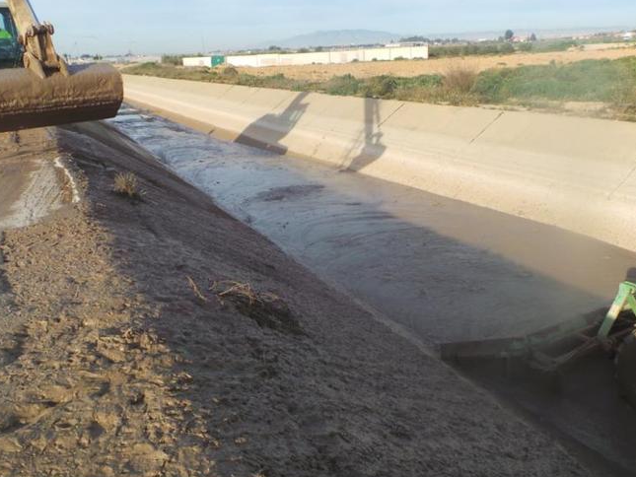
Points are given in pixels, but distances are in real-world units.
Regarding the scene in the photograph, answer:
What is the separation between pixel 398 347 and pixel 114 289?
10.8 ft

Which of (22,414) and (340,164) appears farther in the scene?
(340,164)

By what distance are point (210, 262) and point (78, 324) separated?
115 inches

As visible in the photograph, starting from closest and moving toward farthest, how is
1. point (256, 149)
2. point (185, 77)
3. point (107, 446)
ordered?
point (107, 446) → point (256, 149) → point (185, 77)

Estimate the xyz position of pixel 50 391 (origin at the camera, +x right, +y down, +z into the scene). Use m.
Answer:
(-1.75, 1.00, 3.95)

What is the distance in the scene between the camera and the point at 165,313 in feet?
16.9

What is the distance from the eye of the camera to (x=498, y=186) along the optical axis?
15.2 m

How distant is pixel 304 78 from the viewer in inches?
2131

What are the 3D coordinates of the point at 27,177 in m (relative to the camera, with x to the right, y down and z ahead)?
(-5.46, -1.14, 11.38)

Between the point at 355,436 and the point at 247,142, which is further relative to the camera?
the point at 247,142

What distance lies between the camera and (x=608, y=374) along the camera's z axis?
6.69m

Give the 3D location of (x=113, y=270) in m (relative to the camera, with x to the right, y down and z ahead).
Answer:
(-2.08, 0.33, 6.13)

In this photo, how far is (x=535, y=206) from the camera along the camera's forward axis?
13.8 metres

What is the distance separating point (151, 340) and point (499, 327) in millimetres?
5565

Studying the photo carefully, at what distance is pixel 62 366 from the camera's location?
425 centimetres

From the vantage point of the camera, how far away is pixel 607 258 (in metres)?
11.0

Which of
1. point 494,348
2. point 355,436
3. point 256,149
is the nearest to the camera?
point 355,436

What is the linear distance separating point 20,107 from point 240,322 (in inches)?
307

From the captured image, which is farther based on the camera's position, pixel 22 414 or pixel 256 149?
pixel 256 149

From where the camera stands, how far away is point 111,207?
9168 mm

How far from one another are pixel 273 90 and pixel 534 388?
30519mm

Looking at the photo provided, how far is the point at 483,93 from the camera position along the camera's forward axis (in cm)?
2549

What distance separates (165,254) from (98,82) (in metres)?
5.89
